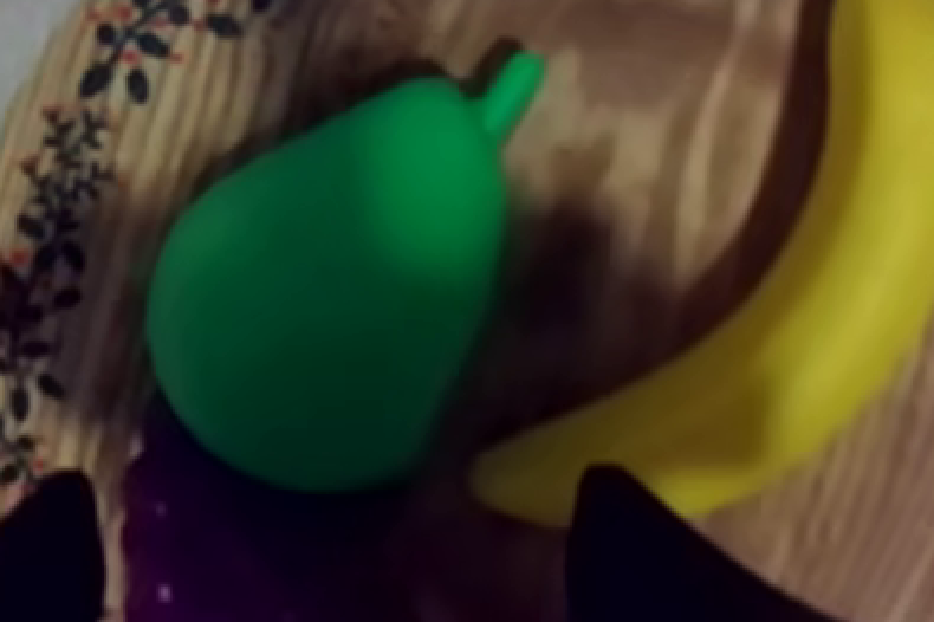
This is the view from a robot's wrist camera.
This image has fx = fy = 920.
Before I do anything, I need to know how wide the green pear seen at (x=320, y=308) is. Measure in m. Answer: 0.059 metres.
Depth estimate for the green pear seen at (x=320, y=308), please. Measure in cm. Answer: 15.6 centimetres.
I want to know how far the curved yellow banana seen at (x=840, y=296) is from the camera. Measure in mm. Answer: 153 millimetres.
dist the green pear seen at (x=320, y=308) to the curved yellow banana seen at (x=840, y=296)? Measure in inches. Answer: 3.7 inches.
